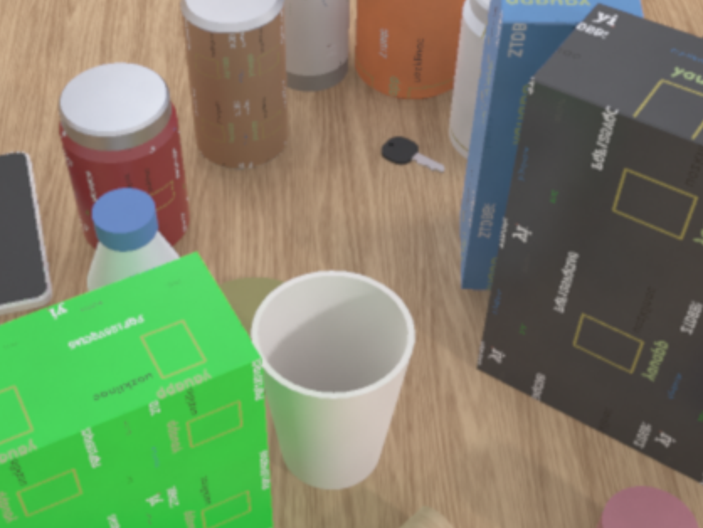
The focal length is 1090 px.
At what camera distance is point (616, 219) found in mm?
517

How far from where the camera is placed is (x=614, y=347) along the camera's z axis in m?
0.572

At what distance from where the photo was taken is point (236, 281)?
689mm

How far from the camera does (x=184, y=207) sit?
0.701m

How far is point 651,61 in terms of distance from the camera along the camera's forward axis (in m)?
0.502

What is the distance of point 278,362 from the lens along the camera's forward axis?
577mm

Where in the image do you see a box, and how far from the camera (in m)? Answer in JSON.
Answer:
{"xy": [702, 251], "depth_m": 0.501}

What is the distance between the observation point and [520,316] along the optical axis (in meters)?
0.598

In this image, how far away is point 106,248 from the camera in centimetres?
51.4

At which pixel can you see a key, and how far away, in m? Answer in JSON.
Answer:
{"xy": [407, 153], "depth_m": 0.772}
